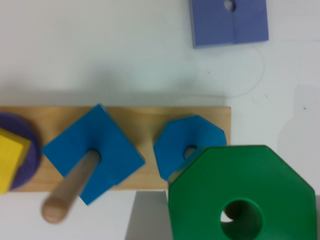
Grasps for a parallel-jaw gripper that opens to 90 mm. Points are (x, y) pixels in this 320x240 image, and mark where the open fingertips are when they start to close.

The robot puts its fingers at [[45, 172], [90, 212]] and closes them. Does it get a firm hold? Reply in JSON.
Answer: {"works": true}

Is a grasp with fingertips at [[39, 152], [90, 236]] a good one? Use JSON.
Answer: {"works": true}

